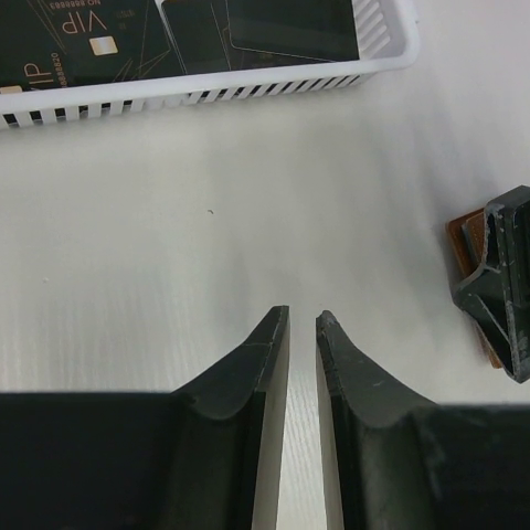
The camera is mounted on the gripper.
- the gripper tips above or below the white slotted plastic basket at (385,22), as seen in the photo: below
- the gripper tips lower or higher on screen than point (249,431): higher
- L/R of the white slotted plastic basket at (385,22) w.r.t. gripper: right
